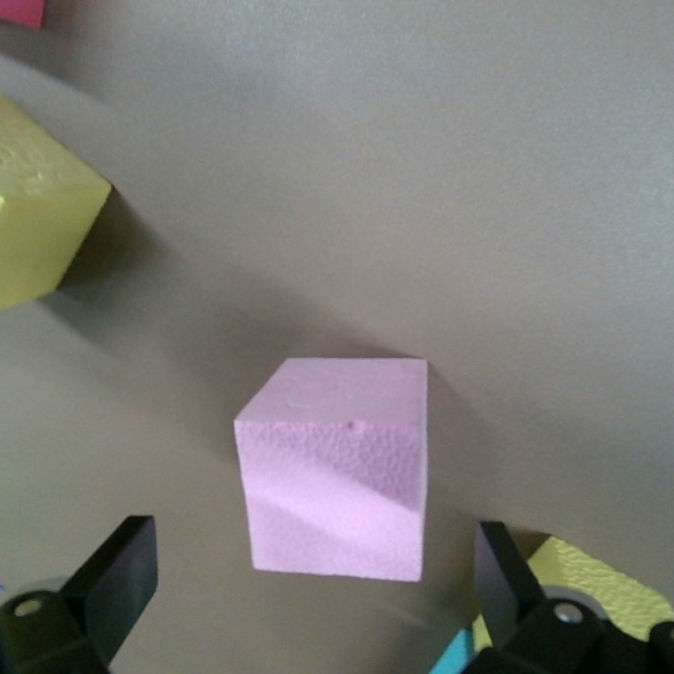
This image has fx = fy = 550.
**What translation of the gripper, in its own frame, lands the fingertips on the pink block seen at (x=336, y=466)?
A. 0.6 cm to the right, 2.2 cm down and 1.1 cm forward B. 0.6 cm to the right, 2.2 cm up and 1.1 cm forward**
B

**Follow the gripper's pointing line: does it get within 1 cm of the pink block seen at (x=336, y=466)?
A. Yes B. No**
B

